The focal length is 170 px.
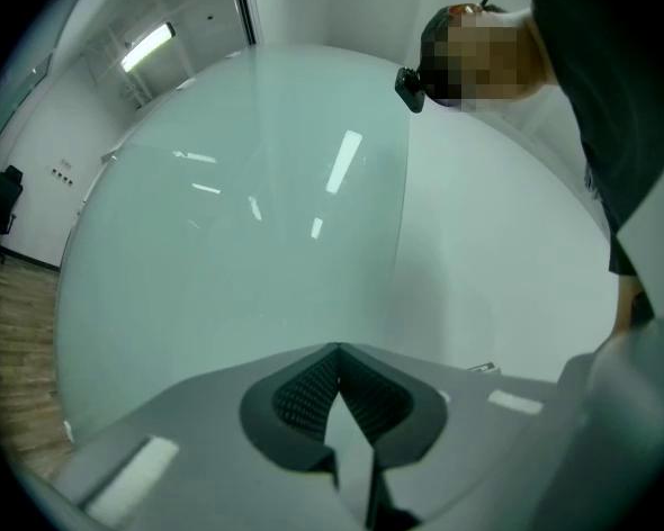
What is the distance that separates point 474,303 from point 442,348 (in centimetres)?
14.6

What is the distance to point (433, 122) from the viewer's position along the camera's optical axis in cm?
49.8

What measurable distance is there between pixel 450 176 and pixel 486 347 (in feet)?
1.723

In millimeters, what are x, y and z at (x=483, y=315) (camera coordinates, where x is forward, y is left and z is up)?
(347, -397, -135)

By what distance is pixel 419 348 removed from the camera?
35.5 cm

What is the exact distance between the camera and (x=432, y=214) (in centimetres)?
42.3

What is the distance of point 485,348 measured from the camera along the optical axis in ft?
1.074

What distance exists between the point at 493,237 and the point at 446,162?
29.5 cm

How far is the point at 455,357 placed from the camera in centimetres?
33.5

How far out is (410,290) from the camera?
15.43 inches

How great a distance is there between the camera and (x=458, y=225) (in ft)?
1.334

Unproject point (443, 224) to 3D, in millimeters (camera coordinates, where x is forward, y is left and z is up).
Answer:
(414, -312, 115)

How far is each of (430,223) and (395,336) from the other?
0.316 m

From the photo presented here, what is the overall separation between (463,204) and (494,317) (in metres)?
0.343

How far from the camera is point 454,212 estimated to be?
0.416 meters

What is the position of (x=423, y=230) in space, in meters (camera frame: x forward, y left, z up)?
(0.417, -0.247, 0.096)

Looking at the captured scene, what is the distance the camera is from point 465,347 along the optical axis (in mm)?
336

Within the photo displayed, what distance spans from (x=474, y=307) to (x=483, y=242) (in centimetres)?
19.3
